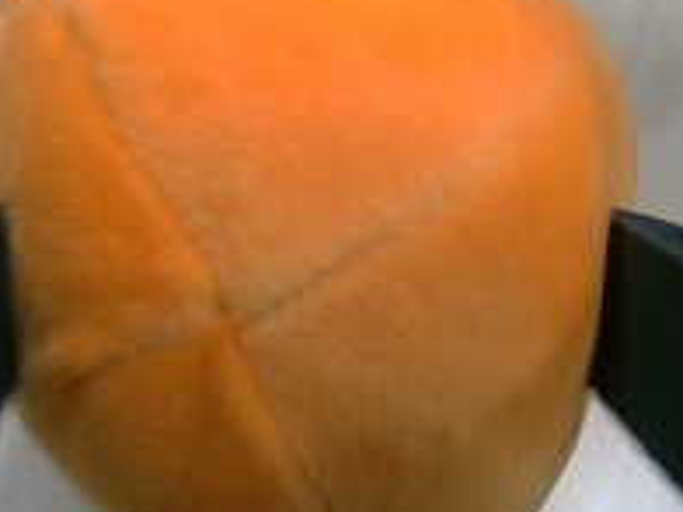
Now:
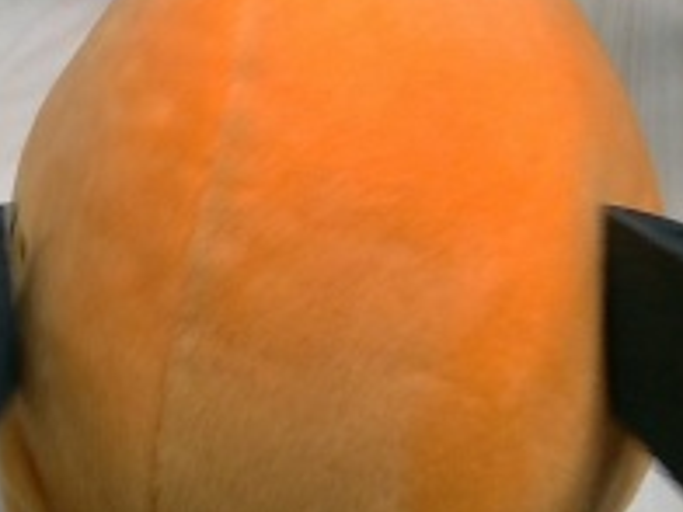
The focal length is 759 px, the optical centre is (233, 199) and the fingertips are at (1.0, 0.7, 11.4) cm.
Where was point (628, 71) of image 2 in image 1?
[667, 100]
